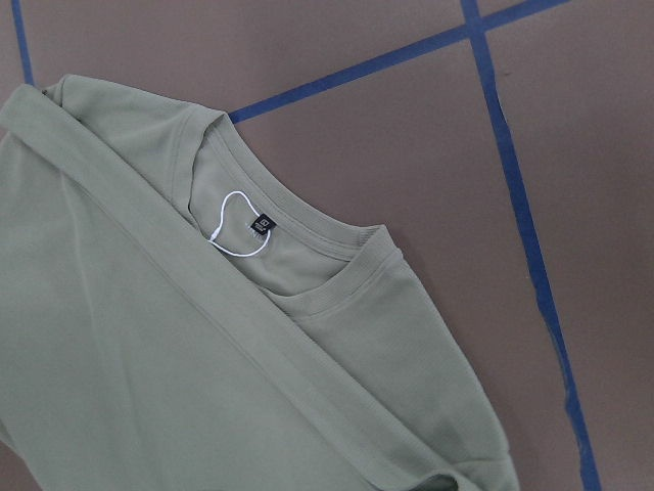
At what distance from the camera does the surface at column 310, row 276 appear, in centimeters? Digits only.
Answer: 35.2
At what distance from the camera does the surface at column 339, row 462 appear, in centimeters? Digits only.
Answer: 34.3
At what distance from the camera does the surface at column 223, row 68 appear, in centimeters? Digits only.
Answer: 38.0
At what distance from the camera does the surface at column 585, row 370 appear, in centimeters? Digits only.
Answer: 29.7
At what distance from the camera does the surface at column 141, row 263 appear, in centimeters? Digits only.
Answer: 40.0
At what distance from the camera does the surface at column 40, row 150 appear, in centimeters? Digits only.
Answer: 43.8
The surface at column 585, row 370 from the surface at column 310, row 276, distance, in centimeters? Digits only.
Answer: 19.2
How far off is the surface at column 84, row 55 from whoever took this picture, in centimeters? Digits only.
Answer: 42.6
